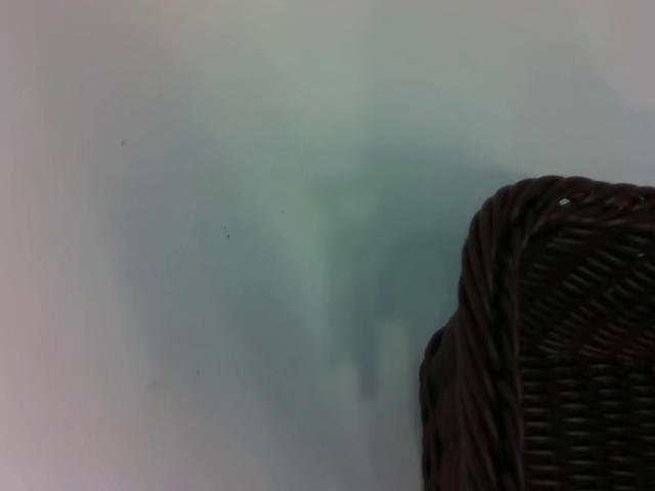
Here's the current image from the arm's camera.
[request] Would the point at column 110, row 476 be more than 13 centimeters from the camera in this shot?
[reply] yes
[request] Of the point at column 79, row 164 and the point at column 647, row 151, is the latter farther from the camera?
[reply] yes
[request] How far back from the lens is the point at column 575, row 320 (cm)? Leave out the unit.
[reply] 26.1
[request] how much further is the point at column 231, row 113 than the point at column 277, row 453 from the cam
Measure in cm. Leave out the unit.
[reply] 4.9
[request] Could you check if the point at column 652, row 351 is closer to the camera than 10 centimeters?
[reply] no
[request] Give the 3D distance separating the point at column 231, row 113 and the point at column 652, row 351. Measure in cm. Leave out the unit.
[reply] 21.4
